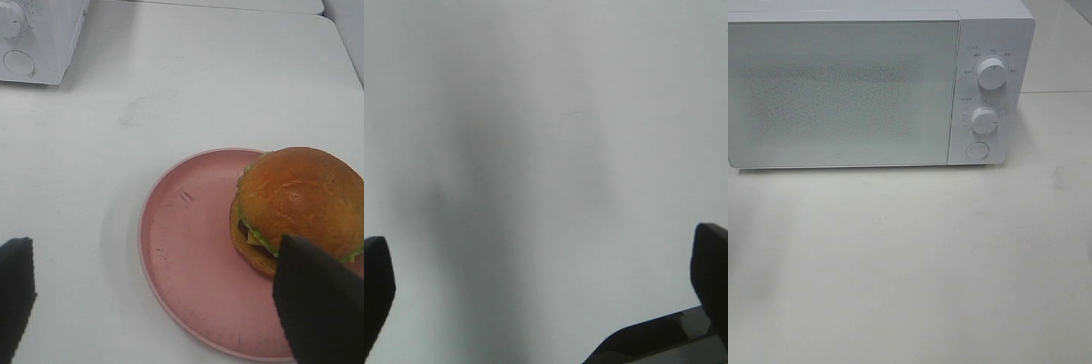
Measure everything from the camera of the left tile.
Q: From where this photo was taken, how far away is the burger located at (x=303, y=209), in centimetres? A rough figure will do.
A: 29 centimetres
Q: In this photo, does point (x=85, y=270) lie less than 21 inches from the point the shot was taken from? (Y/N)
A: Y
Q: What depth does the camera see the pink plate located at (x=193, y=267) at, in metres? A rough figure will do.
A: 0.36 metres
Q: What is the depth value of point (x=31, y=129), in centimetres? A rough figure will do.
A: 46 centimetres
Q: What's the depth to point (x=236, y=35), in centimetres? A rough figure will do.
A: 60 centimetres
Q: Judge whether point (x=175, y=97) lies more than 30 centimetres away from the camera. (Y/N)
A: Y
